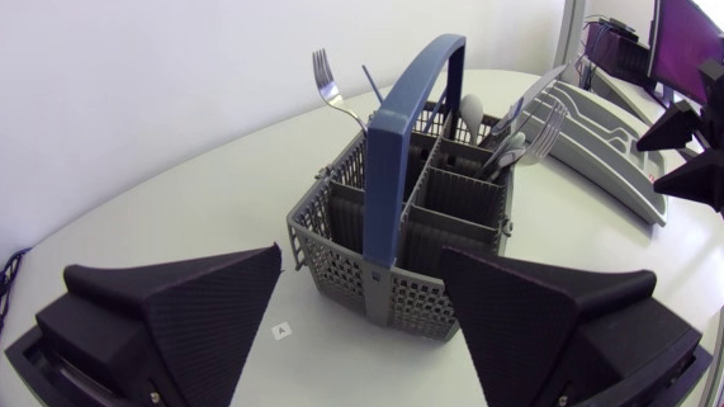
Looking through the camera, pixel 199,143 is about 18.6 inches away.
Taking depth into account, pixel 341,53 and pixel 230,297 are 22.4 inches apart.
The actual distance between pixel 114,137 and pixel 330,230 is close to 17.1 inches.
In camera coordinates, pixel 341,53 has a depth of 20.9 inches.
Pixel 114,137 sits 14.0 inches from the camera.
